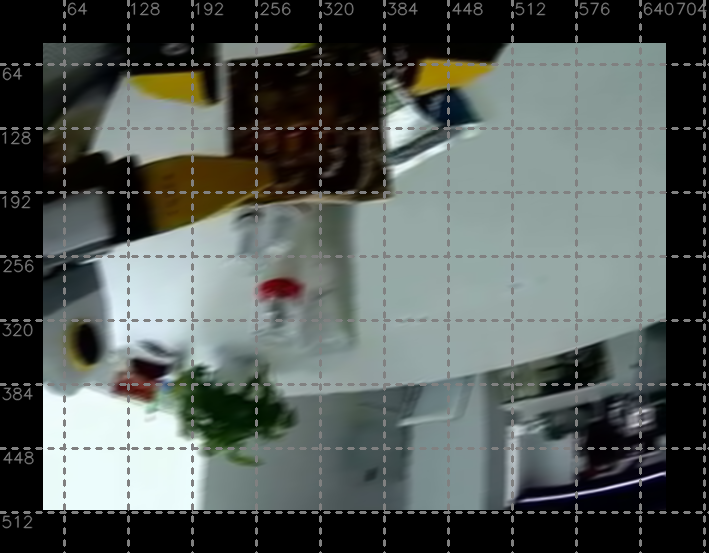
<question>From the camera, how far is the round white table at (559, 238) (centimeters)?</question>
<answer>42.6 centimeters</answer>
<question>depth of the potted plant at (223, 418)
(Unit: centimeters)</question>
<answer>88.4 centimeters</answer>
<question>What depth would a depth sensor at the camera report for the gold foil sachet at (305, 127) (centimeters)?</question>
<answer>12.3 centimeters</answer>
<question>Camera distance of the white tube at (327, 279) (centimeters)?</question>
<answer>25.8 centimeters</answer>
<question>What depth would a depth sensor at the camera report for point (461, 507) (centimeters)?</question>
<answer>228.9 centimeters</answer>
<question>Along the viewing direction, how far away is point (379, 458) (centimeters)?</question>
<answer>334.0 centimeters</answer>
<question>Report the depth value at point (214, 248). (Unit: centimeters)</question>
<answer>47.5 centimeters</answer>
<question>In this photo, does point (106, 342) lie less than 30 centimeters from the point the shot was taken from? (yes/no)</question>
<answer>yes</answer>
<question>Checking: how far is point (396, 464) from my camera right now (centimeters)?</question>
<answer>347.1 centimeters</answer>
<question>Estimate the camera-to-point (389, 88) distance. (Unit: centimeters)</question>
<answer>24.7 centimeters</answer>
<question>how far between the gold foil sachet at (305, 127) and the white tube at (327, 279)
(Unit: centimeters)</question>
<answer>14.8 centimeters</answer>
